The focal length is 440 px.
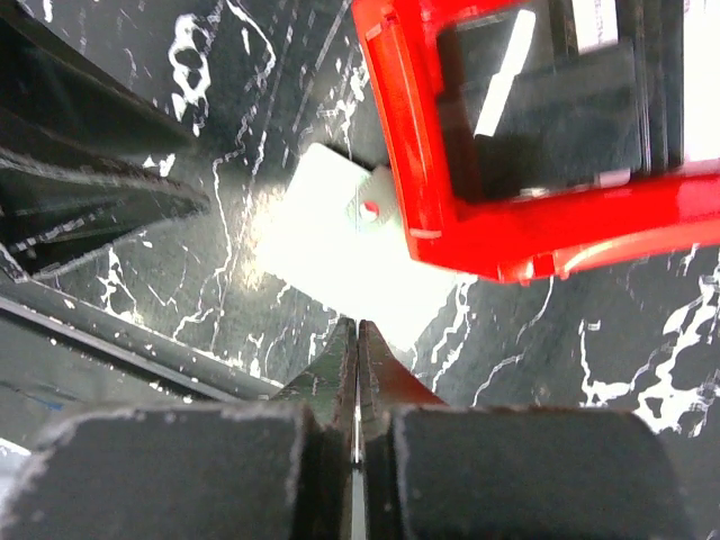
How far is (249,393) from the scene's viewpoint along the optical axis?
0.31 m

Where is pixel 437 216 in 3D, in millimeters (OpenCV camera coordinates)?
(33, -26, 198)

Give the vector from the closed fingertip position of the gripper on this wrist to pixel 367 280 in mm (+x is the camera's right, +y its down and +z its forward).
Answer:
(3, -16, 104)

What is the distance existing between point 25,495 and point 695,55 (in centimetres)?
24.4

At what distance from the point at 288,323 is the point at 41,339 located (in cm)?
20.4

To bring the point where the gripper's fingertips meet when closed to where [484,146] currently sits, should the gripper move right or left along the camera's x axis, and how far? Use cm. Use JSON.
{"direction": "right", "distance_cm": 5.9}

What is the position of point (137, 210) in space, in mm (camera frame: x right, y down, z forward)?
(-96, -27, 186)

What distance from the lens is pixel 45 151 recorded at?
0.465ft

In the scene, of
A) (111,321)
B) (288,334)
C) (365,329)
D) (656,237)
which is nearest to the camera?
(365,329)

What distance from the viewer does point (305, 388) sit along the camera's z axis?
89mm

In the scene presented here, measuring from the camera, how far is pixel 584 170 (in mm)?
204

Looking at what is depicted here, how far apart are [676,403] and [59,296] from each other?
1.351 feet

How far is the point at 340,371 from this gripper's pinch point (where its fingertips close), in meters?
0.05

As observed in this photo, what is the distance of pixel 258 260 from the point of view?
0.27m

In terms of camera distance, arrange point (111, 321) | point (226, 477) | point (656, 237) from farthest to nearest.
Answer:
point (111, 321) → point (656, 237) → point (226, 477)

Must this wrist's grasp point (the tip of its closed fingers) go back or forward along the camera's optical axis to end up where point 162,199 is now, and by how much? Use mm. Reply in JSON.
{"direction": "forward", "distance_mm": 37}

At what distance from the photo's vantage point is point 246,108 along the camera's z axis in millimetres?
244

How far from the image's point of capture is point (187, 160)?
0.857ft

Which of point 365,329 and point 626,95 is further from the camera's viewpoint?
point 626,95

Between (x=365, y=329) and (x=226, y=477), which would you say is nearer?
(x=226, y=477)

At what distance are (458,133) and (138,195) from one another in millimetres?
145

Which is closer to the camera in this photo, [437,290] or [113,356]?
[437,290]

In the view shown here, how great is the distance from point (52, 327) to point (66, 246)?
0.624ft

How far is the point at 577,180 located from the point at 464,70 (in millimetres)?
74

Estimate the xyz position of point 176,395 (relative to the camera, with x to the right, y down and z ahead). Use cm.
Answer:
(-13.9, 8.9, 32.4)

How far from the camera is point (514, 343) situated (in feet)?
0.85

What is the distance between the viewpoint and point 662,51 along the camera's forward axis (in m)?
0.18
